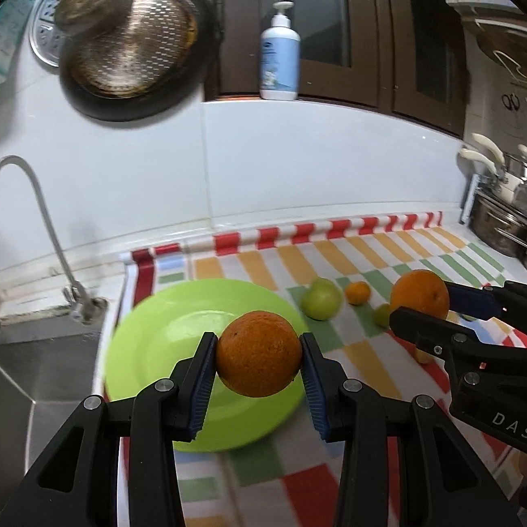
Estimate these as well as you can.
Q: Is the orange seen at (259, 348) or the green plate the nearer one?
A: The orange is nearer the lens.
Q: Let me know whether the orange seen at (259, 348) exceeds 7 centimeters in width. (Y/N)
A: N
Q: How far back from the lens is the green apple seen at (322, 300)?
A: 27.1 centimeters, roughly.
